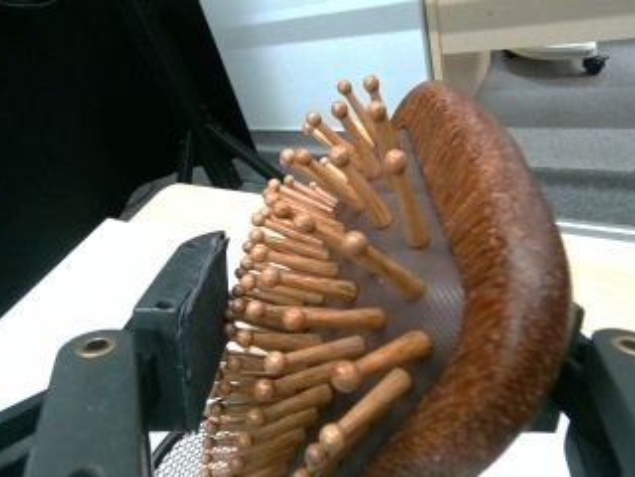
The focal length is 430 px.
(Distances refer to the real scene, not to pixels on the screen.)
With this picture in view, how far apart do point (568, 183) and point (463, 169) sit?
52.42 inches

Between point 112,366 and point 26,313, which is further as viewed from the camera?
point 26,313

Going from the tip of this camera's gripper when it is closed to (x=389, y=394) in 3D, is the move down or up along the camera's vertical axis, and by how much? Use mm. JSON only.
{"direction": "down", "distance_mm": 20}

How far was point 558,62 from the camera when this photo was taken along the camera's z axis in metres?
1.650

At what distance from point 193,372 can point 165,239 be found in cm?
39.8

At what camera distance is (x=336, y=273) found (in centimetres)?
10.3

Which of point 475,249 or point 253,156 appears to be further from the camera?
point 253,156

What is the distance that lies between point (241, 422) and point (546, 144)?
1.492 m

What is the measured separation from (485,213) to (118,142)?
5.138ft

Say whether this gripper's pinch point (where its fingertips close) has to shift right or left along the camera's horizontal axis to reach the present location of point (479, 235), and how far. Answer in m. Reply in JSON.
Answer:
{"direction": "right", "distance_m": 0.020}

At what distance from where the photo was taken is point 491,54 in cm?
183.3

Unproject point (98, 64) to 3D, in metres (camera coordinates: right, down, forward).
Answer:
(-0.682, -0.540, 1.306)

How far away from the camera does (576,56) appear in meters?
1.522

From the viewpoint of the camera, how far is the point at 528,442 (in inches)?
8.91

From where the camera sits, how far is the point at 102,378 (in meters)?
0.062

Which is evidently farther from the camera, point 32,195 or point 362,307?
point 32,195

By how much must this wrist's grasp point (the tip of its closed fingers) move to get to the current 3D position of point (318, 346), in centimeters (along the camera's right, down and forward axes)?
(-0.4, 1.5, -2.5)

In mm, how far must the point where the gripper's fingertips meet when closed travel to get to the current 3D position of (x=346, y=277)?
14

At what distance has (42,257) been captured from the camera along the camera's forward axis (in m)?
1.287

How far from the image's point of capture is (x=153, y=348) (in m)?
0.077

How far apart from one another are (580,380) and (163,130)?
1649 millimetres

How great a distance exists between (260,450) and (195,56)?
1421mm

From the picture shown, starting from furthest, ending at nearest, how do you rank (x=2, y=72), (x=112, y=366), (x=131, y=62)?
1. (x=131, y=62)
2. (x=2, y=72)
3. (x=112, y=366)

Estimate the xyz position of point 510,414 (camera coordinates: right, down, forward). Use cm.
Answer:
(2.5, 2.3, 5.6)

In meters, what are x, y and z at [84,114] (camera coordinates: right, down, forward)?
(-0.728, -0.387, 1.310)

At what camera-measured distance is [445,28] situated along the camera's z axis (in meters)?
1.200

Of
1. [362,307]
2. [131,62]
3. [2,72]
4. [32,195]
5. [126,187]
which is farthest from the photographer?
[126,187]
